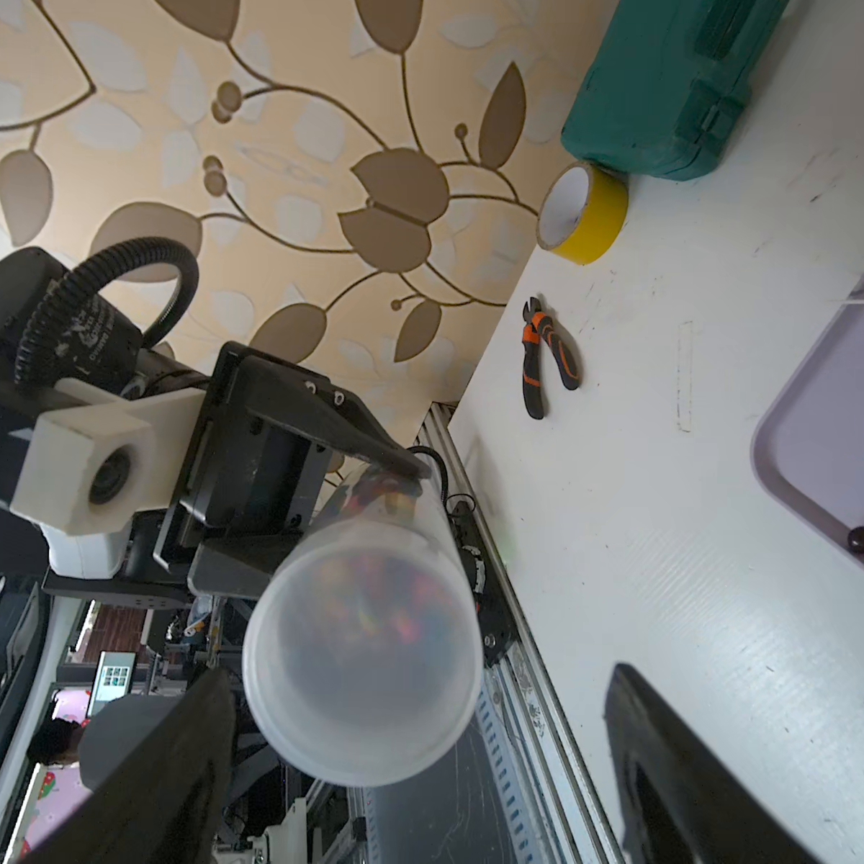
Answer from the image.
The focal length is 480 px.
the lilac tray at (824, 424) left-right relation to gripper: right
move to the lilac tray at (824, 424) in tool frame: 25.2 cm to the right; 4.5 cm down; 20.3 cm forward
